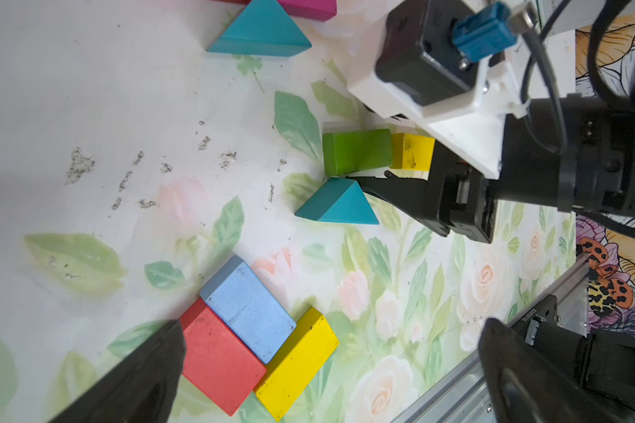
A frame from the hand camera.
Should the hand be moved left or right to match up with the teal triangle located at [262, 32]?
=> left
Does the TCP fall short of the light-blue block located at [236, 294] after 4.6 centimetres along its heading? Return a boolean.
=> true
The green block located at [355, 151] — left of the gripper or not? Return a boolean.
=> false
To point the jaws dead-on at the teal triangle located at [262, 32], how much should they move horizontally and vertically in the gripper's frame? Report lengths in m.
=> left by 0.041 metres; up by 0.075 metres
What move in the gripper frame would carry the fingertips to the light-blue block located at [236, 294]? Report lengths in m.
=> left by 0.059 metres; down by 0.055 metres; forward by 0.065 metres
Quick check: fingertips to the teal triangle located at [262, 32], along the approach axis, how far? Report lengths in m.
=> 0.121 metres
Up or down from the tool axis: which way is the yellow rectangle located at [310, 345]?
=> down
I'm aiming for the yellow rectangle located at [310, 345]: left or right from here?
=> left
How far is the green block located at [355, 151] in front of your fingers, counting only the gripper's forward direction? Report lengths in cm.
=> 15.0 centimetres
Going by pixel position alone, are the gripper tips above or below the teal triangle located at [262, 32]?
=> below
